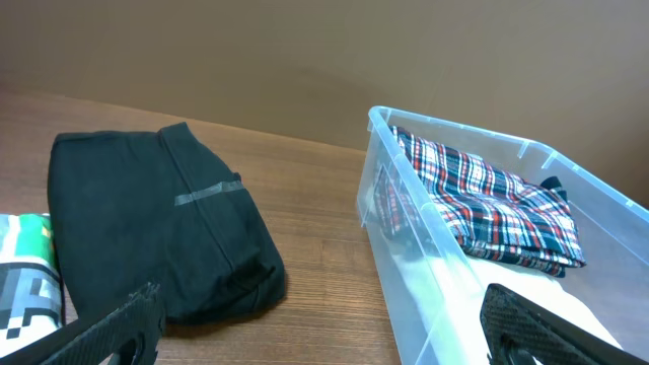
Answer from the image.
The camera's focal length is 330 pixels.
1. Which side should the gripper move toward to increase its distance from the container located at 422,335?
Left
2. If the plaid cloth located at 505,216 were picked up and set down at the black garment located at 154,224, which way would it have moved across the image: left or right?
Left
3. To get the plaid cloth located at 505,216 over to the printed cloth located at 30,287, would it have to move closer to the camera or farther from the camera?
Closer
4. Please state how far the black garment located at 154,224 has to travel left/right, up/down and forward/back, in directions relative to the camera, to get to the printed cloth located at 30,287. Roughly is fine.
Left by 6 centimetres, then down by 4 centimetres, then back by 6 centimetres
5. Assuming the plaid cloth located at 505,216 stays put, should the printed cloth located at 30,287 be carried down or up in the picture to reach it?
Up
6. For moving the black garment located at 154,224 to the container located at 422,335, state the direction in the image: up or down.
Down
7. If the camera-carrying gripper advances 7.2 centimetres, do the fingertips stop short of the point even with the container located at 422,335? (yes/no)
Yes
